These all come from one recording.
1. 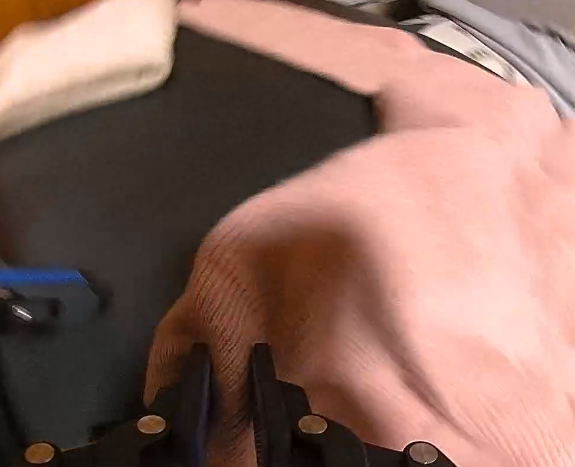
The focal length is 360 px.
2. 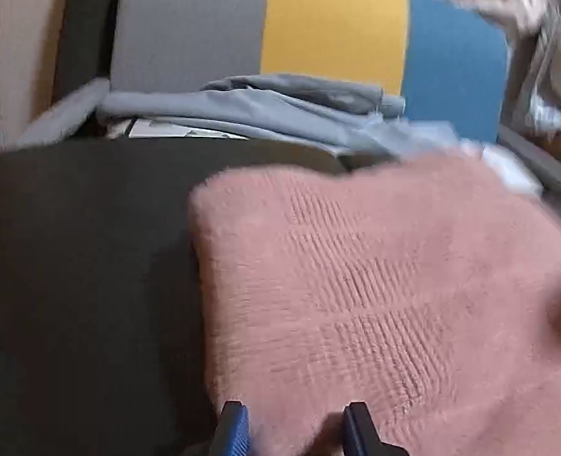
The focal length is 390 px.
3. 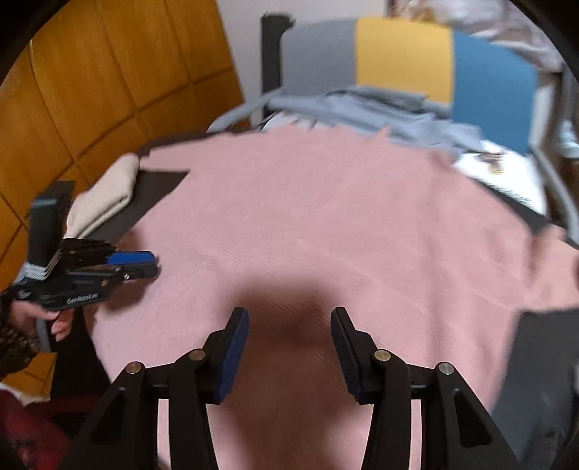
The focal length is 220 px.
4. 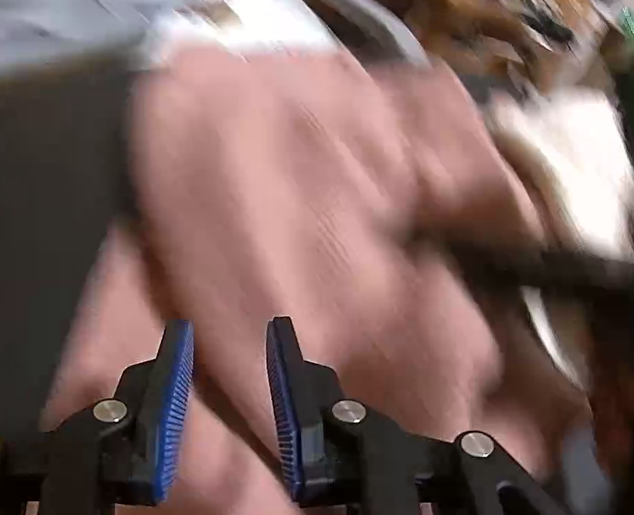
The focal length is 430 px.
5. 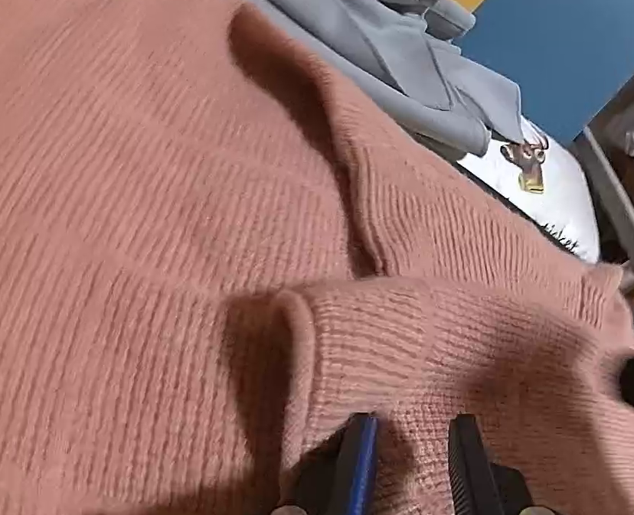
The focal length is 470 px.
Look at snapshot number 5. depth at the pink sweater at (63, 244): 10.4 centimetres
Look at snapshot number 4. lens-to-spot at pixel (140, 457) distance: 6.8 centimetres
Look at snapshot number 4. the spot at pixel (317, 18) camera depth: 74.7 centimetres
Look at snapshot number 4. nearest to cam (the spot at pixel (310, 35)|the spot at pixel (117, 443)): The spot at pixel (117, 443)
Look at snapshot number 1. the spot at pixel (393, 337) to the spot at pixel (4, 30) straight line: 99.0 centimetres
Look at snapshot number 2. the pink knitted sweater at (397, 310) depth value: 15.6 centimetres
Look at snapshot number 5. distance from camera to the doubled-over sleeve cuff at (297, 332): 11.3 centimetres
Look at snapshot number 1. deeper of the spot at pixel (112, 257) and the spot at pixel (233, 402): The spot at pixel (112, 257)
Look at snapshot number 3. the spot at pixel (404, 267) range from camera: 16.9 centimetres
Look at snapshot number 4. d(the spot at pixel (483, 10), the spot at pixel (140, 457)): 131.7 centimetres
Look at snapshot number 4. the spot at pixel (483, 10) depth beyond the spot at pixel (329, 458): 95.4 centimetres
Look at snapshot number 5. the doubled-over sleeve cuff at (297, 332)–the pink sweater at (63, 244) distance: 6.3 centimetres
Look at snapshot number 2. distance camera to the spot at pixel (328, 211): 20.1 centimetres
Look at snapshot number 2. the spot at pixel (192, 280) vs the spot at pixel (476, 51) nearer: The spot at pixel (192, 280)
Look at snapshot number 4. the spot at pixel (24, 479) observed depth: 5.7 centimetres
